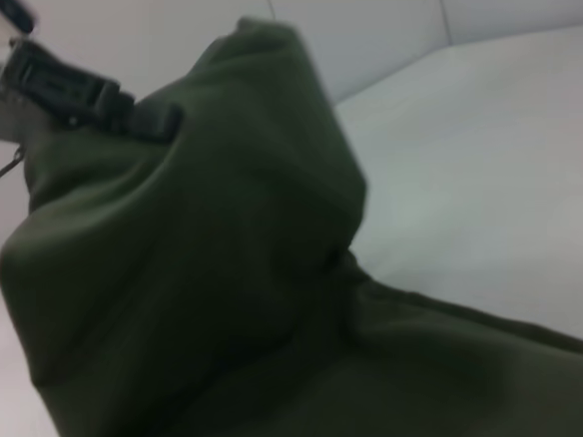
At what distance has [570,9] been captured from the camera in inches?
39.42

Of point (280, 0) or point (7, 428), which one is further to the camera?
point (280, 0)

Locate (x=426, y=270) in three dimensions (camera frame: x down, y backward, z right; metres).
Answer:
(0.038, -0.439, 0.098)

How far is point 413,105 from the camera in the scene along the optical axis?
2.945 ft

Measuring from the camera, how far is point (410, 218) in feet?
1.74

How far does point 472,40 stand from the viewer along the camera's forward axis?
1183 mm

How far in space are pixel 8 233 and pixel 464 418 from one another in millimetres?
689

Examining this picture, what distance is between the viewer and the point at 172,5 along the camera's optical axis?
883 millimetres

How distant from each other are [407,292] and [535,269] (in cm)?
8.4

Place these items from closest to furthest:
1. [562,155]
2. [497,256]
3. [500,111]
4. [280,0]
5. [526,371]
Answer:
[526,371] → [497,256] → [562,155] → [500,111] → [280,0]

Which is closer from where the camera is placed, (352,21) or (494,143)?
(494,143)

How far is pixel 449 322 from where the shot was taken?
369mm

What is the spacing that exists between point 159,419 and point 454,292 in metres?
0.20

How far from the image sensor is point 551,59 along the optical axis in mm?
879

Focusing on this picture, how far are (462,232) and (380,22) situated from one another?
2.460ft

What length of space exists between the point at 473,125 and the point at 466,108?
0.09m

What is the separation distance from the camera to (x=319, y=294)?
40.0 centimetres

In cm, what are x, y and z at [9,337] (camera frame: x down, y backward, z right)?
(11.5, -59.1, -27.1)

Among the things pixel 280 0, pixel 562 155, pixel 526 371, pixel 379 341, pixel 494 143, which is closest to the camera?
pixel 526 371

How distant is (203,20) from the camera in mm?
914

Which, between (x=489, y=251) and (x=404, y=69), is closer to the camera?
(x=489, y=251)

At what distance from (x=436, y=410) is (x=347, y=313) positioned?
11.3 cm

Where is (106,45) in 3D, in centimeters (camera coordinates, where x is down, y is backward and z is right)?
(-23.8, -83.7, -25.4)
